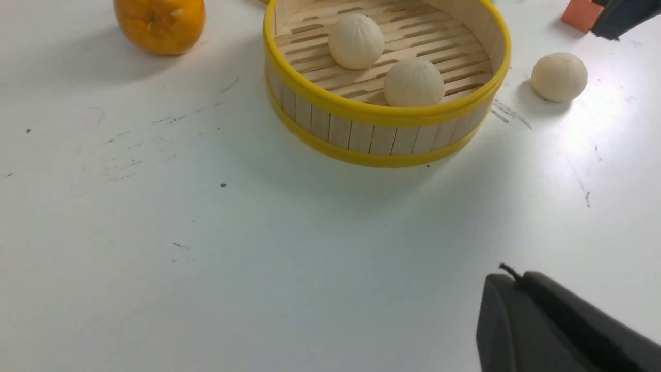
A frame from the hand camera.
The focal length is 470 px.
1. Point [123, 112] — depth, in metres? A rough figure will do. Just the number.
0.43
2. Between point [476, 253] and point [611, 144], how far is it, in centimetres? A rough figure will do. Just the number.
21
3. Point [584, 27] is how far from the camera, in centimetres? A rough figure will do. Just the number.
54
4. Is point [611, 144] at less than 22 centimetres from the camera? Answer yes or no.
No.
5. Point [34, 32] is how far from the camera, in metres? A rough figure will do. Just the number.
0.48
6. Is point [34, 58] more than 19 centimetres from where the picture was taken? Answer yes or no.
Yes.
